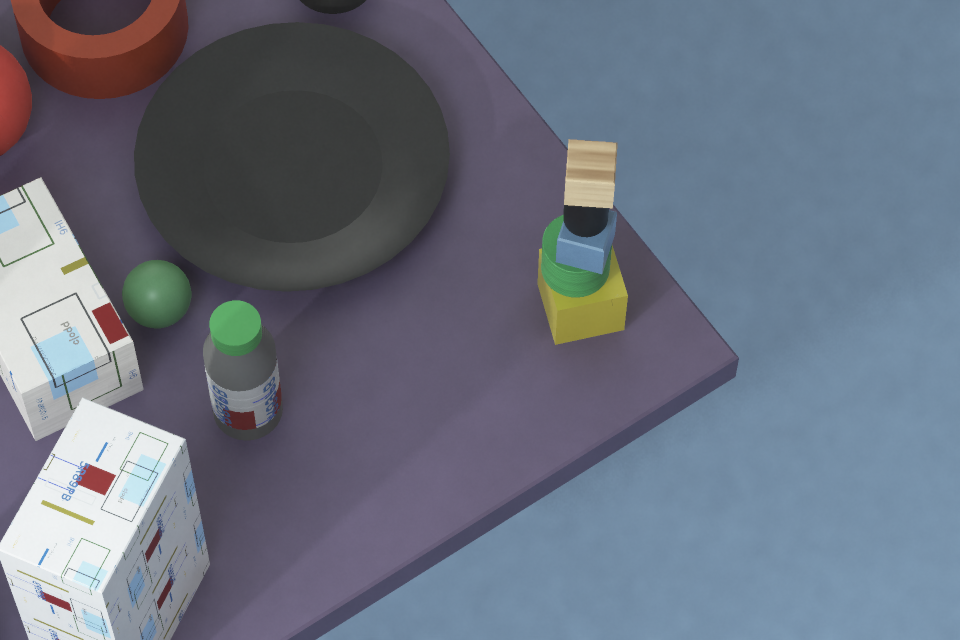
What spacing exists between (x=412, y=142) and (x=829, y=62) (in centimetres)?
98.3

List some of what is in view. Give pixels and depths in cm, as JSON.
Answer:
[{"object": "box", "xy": [55, 318], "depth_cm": 169.9}, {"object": "plate", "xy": [291, 156], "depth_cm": 182.7}]

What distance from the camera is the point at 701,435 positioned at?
2.530 metres

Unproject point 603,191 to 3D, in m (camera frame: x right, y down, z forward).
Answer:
(0.071, -0.074, 1.630)

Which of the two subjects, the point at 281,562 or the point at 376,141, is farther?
the point at 376,141

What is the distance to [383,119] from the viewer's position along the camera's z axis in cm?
183.7

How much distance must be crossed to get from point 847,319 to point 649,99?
0.968 ft

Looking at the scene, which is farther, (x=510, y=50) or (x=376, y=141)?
(x=510, y=50)

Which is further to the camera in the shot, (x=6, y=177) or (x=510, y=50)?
(x=510, y=50)

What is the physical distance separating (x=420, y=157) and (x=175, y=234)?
0.542ft

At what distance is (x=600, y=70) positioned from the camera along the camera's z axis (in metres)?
2.714

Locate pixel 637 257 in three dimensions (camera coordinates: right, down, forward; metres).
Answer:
(0.100, -0.040, 1.798)

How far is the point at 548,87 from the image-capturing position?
2705 mm

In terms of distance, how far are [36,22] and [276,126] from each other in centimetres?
16.8

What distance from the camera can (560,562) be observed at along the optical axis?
2.471 metres

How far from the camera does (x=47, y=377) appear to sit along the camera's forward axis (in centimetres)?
168.1

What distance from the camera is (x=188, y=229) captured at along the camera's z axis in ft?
5.871

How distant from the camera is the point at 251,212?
1.807 metres
